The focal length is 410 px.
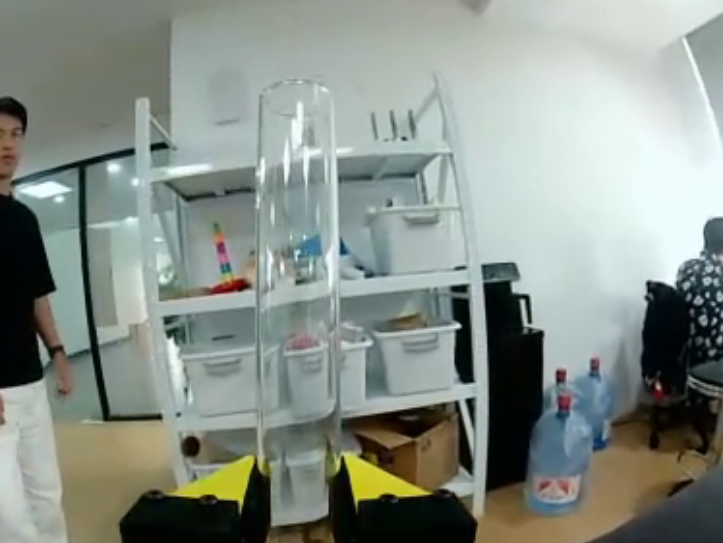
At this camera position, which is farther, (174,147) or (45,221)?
(45,221)

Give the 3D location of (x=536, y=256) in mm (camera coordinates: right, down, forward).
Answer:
(903, -94, 1974)

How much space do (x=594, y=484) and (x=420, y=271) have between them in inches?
50.70

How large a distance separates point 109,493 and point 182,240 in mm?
1417

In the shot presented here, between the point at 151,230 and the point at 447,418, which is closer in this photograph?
the point at 151,230

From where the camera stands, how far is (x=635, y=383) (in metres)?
2.051

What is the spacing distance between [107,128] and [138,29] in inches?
51.68

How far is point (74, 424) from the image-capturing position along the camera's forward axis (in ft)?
8.685

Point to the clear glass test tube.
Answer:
(296, 246)

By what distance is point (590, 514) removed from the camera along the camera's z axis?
1244 mm

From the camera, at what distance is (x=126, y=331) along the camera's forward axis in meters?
2.939

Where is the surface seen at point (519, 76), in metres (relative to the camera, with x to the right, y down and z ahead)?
(0.900, -1.098, 1.983)

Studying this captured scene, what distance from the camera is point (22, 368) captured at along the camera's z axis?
0.903m

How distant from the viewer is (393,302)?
1.883 meters

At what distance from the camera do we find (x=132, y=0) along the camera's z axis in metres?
1.604

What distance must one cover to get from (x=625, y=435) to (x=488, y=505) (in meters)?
1.060

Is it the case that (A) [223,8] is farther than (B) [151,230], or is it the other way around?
(A) [223,8]

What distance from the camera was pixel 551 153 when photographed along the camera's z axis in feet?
6.532
